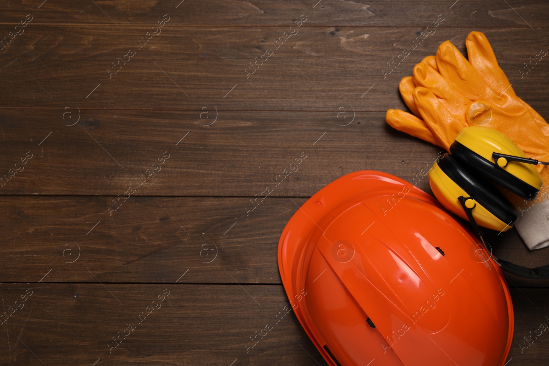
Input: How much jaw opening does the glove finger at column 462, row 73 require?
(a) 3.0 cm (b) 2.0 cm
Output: a
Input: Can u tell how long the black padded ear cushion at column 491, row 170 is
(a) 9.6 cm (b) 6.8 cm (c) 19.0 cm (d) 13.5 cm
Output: a
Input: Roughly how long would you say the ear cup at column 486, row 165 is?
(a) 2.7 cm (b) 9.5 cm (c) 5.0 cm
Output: b
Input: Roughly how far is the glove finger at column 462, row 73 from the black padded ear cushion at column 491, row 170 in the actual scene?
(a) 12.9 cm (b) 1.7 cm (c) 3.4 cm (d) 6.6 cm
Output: a
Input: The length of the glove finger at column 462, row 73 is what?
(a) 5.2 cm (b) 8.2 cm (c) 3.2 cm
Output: b
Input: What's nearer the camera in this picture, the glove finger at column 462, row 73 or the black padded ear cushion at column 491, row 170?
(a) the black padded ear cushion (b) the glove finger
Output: a
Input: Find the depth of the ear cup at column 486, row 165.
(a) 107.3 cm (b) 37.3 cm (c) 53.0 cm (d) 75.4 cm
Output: b
